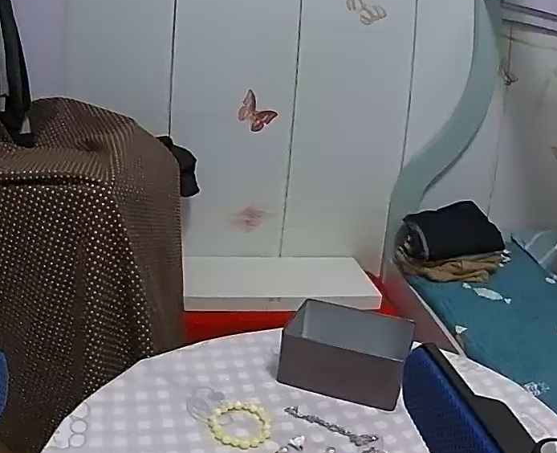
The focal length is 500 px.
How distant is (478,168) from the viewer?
5.588 ft

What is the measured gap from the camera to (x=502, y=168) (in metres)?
1.718

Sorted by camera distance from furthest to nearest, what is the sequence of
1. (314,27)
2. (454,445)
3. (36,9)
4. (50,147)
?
(314,27) → (36,9) → (50,147) → (454,445)

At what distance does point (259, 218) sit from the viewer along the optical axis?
1669 millimetres

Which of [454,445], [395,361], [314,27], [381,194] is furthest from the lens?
[381,194]

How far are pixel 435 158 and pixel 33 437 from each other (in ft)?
4.886

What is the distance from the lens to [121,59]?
142.9 cm

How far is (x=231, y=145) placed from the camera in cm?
157.6

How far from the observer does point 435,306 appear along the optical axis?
1.376 metres

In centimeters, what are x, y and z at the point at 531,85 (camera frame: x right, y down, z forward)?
(97.0, -51.0, 163.0)

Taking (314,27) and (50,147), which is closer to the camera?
(50,147)

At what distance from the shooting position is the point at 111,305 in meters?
0.844

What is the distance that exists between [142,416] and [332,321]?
0.854 ft

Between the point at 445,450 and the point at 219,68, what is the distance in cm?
151.3

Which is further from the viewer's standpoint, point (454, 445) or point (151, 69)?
point (151, 69)

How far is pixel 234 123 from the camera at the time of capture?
5.096ft

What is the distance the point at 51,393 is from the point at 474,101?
5.141 ft

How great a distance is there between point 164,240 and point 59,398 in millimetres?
431

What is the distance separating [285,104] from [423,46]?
522 millimetres

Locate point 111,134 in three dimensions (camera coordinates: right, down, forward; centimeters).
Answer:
(-38.4, -21.4, 108.1)

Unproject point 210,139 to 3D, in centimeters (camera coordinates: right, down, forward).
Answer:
(-21.5, -28.0, 155.9)

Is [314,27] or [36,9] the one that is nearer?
[36,9]

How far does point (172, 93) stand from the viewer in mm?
1491
